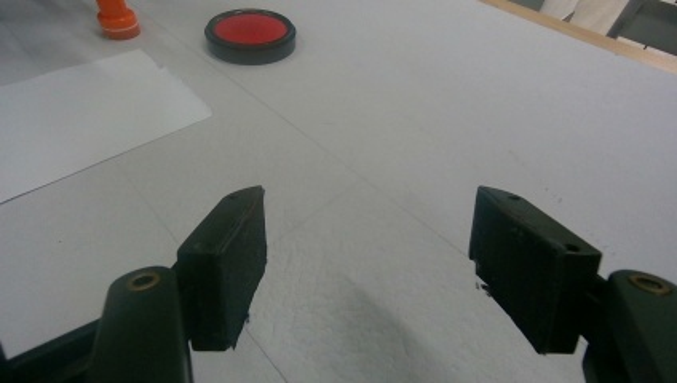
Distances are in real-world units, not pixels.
How far is point (272, 302) to point (328, 184)? approximately 6.8 cm
Please identify which of point (219, 329) and point (272, 302) is nearest the camera. point (219, 329)
Can you tell me whether point (256, 326) or point (435, 37) is closer to the camera? point (256, 326)
How much distance separates the camera from point (674, 251)? approximately 16.9 cm
Range to point (412, 283)? approximately 14.7 cm
Depth estimate for point (328, 184), please. approximately 18.1 cm
